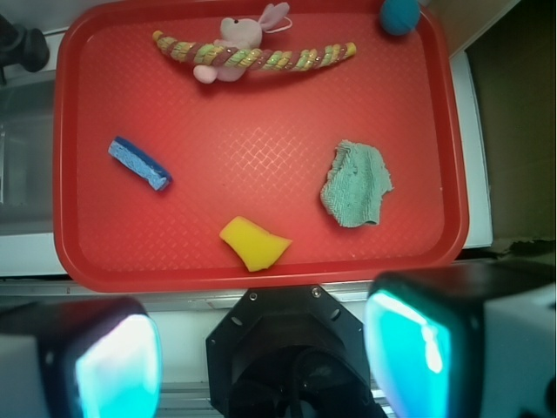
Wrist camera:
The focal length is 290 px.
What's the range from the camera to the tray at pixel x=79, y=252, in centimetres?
27.3 centimetres
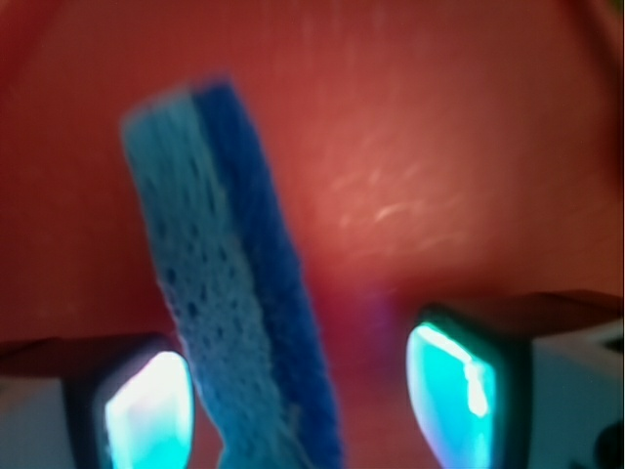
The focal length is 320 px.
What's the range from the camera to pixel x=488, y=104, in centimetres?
7.8 centimetres
